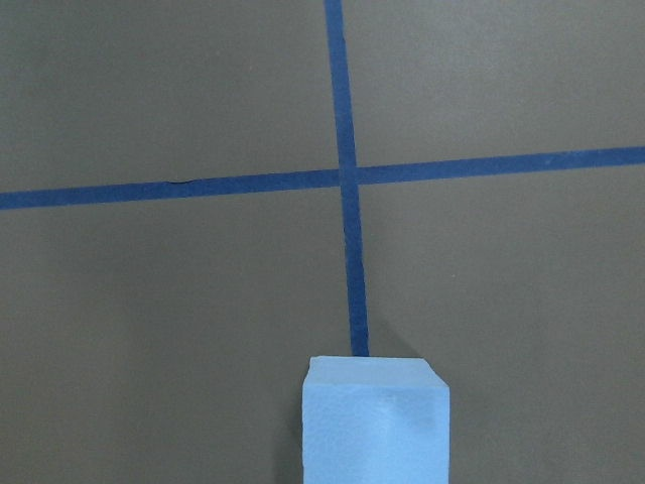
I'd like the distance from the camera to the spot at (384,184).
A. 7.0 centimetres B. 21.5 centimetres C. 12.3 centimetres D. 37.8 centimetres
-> B
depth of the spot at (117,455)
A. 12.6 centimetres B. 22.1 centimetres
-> B
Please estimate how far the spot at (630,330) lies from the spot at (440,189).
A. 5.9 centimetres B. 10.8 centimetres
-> B
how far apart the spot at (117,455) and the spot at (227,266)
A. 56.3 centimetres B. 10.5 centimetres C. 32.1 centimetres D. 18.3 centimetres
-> B
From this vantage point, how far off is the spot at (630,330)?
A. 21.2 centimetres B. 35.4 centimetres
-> A
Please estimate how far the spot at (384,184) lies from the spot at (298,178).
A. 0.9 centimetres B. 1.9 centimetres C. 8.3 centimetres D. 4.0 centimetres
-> D
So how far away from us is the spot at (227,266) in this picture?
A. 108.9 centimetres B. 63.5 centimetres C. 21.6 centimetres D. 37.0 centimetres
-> C
